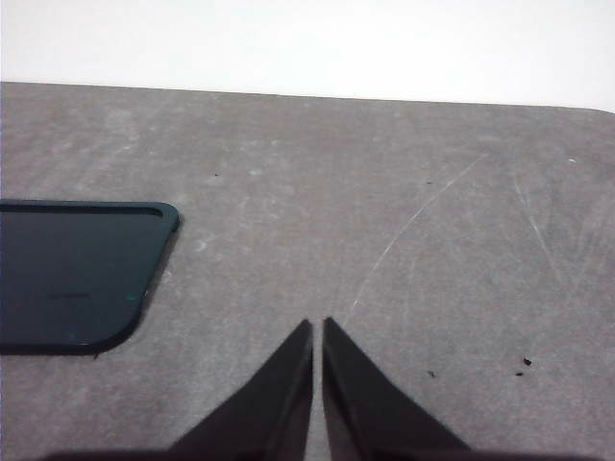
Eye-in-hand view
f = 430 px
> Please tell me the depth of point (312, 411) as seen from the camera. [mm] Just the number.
230
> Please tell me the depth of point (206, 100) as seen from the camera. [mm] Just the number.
640
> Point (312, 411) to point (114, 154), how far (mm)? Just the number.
372
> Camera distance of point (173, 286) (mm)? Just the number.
304
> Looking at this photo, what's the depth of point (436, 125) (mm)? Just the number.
606
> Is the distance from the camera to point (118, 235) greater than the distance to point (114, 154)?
no
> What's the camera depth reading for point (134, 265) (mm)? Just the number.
316
